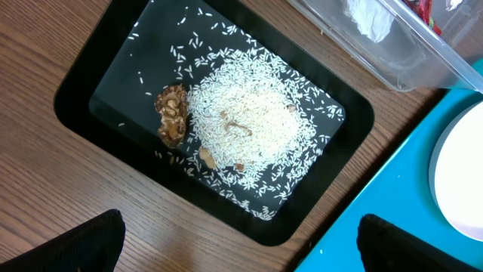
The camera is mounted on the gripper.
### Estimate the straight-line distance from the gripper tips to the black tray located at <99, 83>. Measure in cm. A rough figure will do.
about 24cm

